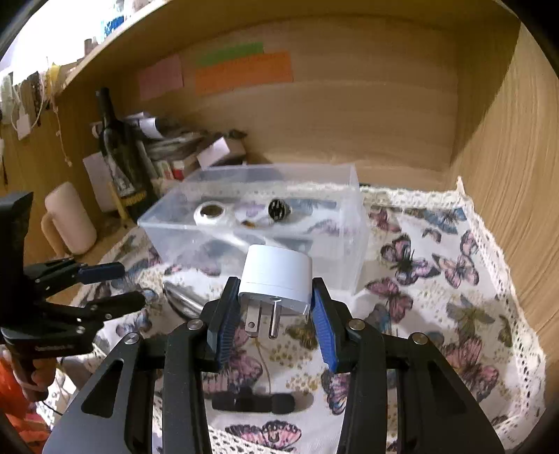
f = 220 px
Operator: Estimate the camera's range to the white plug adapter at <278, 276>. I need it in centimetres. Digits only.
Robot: 10.4
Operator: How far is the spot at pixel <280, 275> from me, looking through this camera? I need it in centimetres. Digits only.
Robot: 10.4
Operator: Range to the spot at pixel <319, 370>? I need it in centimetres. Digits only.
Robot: 14.9
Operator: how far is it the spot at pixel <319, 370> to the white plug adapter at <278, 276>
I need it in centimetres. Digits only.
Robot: 10.9
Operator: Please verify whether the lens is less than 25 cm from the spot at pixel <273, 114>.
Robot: No
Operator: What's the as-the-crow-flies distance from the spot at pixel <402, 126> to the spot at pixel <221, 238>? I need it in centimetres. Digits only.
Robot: 36.2
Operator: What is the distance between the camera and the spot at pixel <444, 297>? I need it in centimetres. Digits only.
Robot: 17.2
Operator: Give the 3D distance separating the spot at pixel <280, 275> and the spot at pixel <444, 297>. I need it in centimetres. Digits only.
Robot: 20.1
